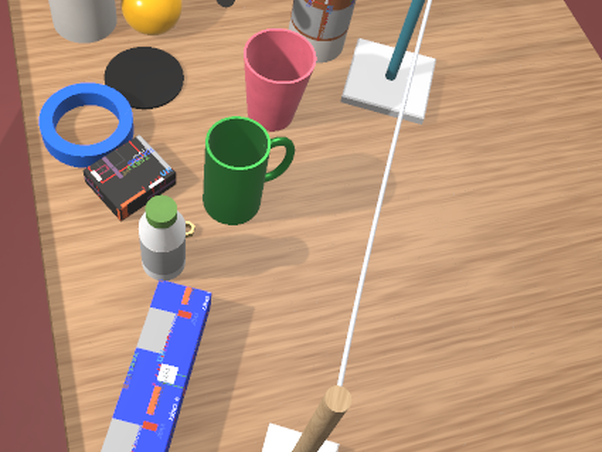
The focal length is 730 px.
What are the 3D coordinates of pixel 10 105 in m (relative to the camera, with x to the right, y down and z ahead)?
(-0.769, -0.319, 1.895)

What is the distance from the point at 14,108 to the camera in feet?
6.208

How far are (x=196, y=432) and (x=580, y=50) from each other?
733mm

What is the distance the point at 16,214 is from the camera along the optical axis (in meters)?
1.743

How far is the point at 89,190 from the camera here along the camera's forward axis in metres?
0.813

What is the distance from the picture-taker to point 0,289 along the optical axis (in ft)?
5.402

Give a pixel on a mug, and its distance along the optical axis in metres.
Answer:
[80,3], 0.858 metres

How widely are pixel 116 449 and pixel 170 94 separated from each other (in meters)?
0.436

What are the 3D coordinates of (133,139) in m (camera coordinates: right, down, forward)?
(-0.190, -0.098, 0.823)

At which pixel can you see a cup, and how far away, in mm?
[276,64], 872 mm

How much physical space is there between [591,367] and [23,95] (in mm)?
714

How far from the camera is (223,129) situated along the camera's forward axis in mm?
760

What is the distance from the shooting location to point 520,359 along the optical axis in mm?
788

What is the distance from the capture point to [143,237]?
0.705 m

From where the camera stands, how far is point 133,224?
0.800 m

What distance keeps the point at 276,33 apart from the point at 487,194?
0.315 metres
